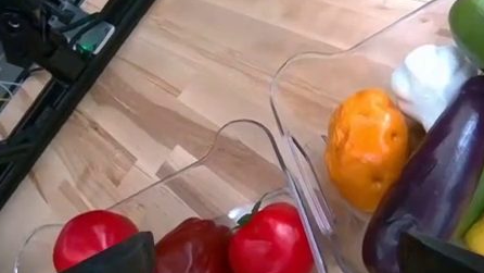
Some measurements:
To line the purple eggplant at (424, 201) up horizontally with the red tomato at (97, 228) in the image, which way should it slide, left or right?
Answer:
left
If the arm is centered on the red tomato at (97, 228) and needs to be centered on the purple eggplant at (424, 201), does it move left or right in the camera view?
Answer:
right
